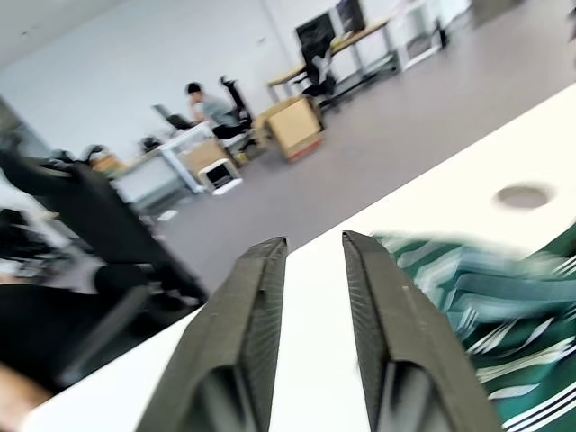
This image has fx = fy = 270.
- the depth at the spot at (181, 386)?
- 4.8 centimetres.
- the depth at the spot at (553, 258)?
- 23.1 centimetres.
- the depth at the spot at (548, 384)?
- 17.1 centimetres.
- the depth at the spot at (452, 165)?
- 41.4 centimetres.
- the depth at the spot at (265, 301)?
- 6.5 centimetres.
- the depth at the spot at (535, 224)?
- 27.3 centimetres.
